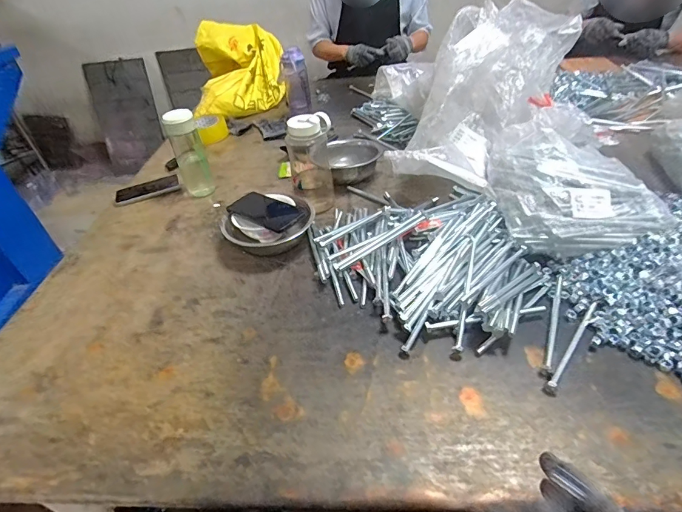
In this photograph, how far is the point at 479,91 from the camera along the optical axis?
898 millimetres

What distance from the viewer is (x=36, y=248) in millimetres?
1747

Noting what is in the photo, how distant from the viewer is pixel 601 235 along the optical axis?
26.42 inches

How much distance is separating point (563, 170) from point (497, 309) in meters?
0.33

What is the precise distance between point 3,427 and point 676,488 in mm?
849

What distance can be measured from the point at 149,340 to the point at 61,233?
1887mm

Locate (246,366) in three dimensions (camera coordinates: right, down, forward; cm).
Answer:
(-14.3, 16.7, 60.2)

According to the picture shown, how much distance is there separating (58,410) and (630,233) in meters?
0.93

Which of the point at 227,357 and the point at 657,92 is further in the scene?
the point at 657,92

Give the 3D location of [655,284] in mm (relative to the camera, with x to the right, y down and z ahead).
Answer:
(473, 43, 597)

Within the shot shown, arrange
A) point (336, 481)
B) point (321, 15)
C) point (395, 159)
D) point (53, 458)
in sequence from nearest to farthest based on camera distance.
point (336, 481) < point (53, 458) < point (395, 159) < point (321, 15)

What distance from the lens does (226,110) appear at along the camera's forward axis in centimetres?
137.7

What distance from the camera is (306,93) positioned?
130.1 centimetres

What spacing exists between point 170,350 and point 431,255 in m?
0.47

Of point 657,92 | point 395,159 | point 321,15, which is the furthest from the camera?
point 321,15

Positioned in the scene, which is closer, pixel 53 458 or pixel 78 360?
pixel 53 458

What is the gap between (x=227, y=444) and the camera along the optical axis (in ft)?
1.68

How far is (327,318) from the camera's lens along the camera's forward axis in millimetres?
660

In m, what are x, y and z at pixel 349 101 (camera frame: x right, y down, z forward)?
(0.029, -0.545, 1.396)

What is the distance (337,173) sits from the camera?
3.127 ft

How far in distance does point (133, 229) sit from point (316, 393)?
2.072ft

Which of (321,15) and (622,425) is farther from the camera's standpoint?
(321,15)

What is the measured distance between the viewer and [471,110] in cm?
91.0
